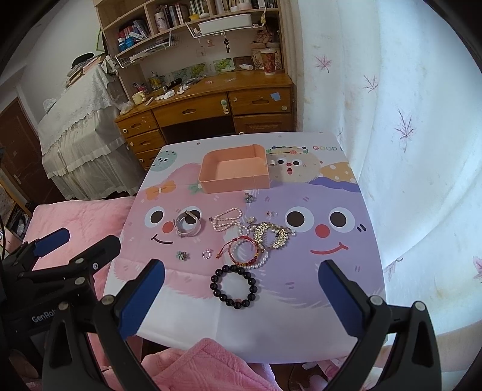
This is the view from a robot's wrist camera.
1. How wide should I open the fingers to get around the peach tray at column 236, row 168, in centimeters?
Around 18.7 centimeters, I'd say.
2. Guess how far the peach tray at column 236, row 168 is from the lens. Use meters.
0.521 meters from the camera.
